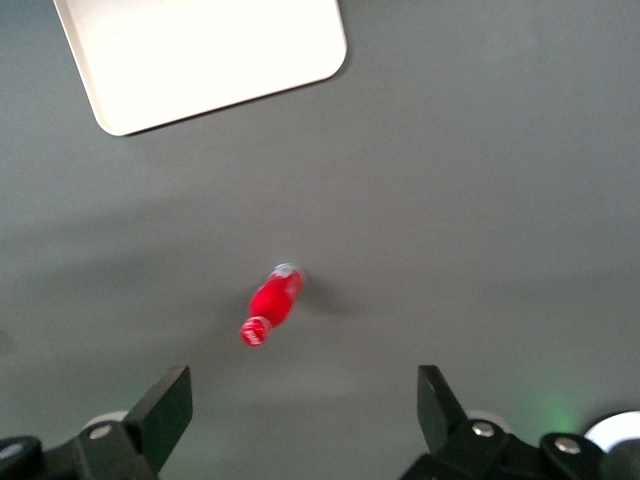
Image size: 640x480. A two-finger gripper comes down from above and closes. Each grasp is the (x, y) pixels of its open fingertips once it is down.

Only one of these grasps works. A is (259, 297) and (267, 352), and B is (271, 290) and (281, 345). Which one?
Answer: A

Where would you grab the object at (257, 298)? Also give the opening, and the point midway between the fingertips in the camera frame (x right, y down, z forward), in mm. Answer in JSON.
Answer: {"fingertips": [[243, 308], [280, 329]], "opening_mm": 50, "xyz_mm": [-72, 92, 449]}

